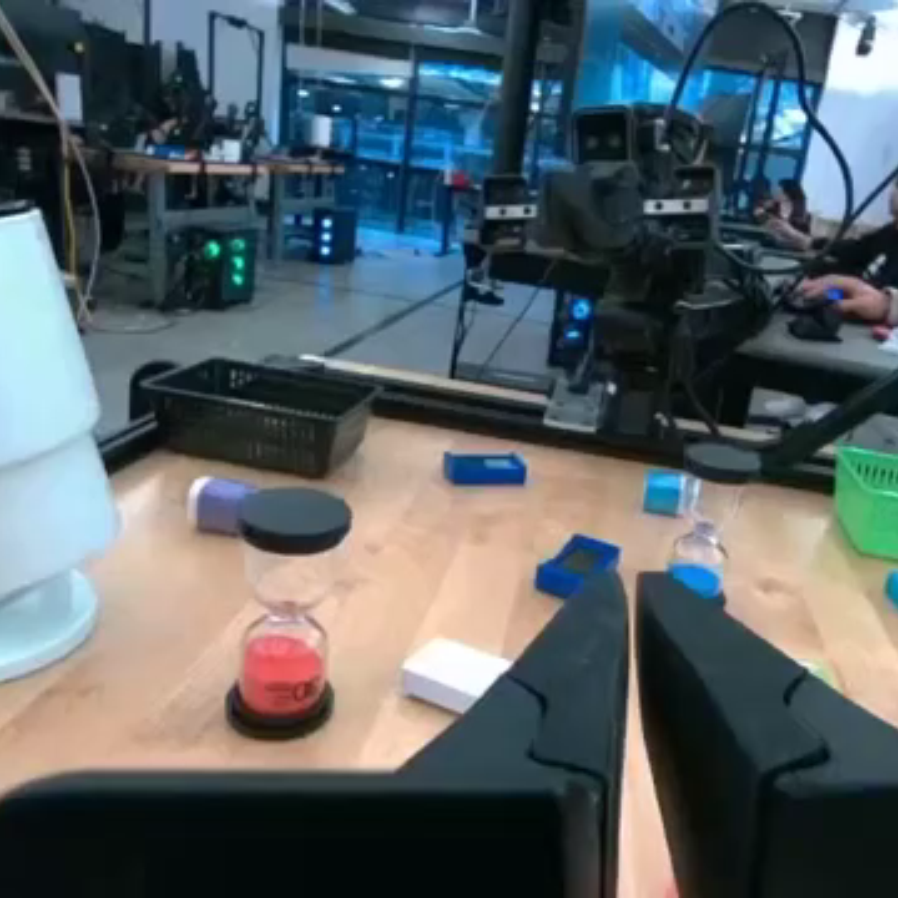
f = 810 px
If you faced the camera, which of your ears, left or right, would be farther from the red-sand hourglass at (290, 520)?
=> left
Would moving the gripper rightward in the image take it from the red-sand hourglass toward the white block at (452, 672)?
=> yes
